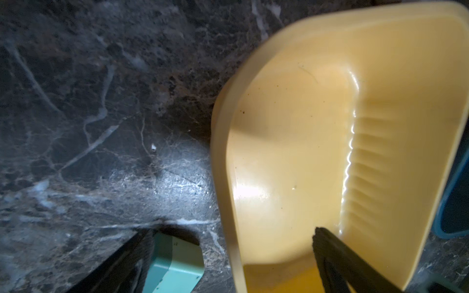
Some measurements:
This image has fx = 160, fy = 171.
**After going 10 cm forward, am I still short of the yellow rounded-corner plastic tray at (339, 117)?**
no

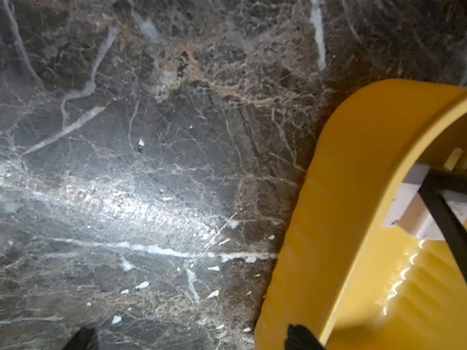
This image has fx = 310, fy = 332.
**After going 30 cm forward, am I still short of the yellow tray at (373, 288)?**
no

